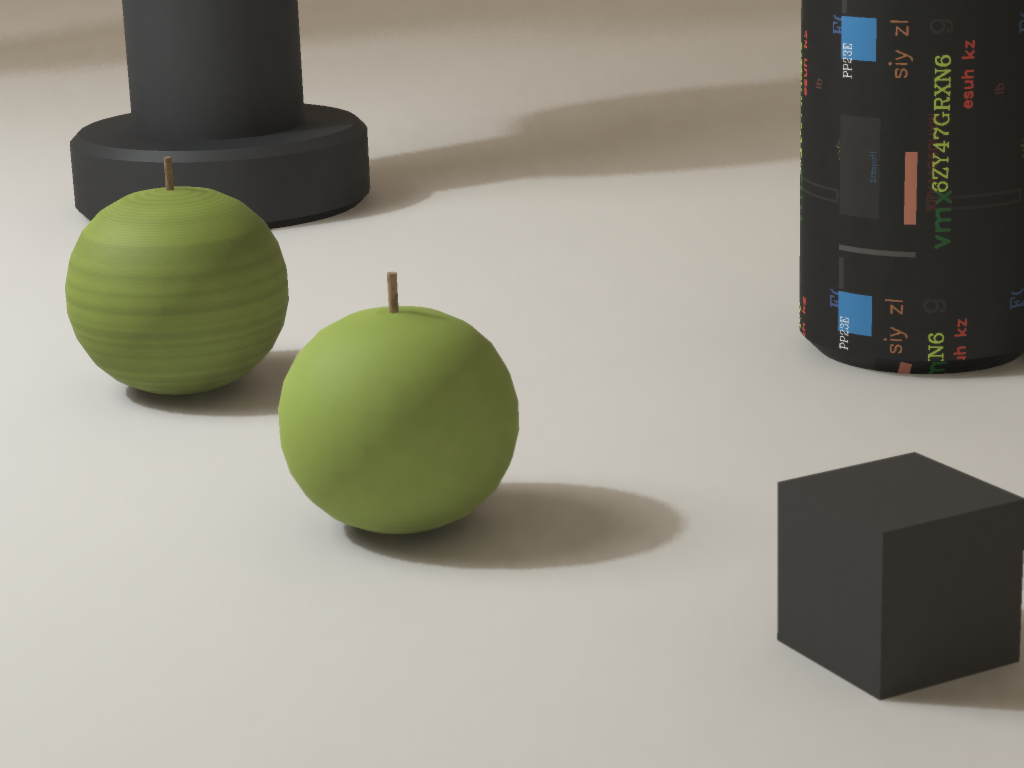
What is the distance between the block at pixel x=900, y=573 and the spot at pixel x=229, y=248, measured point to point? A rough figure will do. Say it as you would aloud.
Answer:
two hundred seventy-seven millimetres
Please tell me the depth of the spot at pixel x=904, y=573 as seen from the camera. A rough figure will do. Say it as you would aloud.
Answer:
four hundred fifty-two millimetres
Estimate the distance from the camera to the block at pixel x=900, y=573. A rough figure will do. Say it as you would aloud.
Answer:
four hundred fifty-two millimetres
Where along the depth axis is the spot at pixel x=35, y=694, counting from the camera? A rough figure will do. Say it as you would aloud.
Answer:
four hundred seventy-four millimetres
